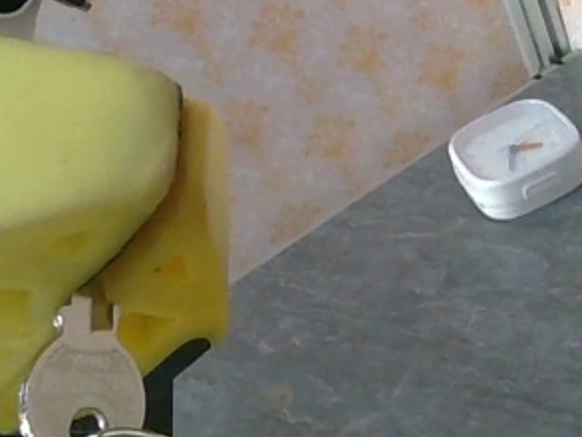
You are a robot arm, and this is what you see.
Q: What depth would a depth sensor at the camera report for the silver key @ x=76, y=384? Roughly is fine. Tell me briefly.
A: The camera is separated from the silver key @ x=76, y=384 by 10cm.
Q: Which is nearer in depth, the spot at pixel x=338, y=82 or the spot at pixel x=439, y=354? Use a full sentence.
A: Looking at the spot at pixel x=338, y=82 and the spot at pixel x=439, y=354, the camera sits closer to the spot at pixel x=439, y=354.
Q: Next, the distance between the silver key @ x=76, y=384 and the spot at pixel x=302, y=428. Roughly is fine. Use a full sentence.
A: Taking depth into account, the silver key @ x=76, y=384 and the spot at pixel x=302, y=428 are 42cm apart.
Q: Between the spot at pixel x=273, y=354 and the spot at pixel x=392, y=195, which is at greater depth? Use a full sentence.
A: Comparing the spot at pixel x=392, y=195 and the spot at pixel x=273, y=354, the more distant object is the spot at pixel x=392, y=195.
